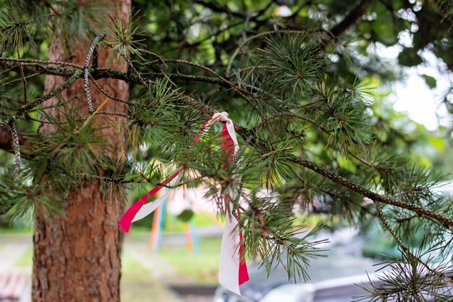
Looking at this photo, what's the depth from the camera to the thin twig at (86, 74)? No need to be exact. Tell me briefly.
Estimated at 4 ft.
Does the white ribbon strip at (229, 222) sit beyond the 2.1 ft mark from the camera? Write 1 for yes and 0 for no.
1
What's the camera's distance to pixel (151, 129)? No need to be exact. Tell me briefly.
Roughly 4 ft.
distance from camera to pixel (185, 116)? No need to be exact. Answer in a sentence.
Its depth is about 4 ft.
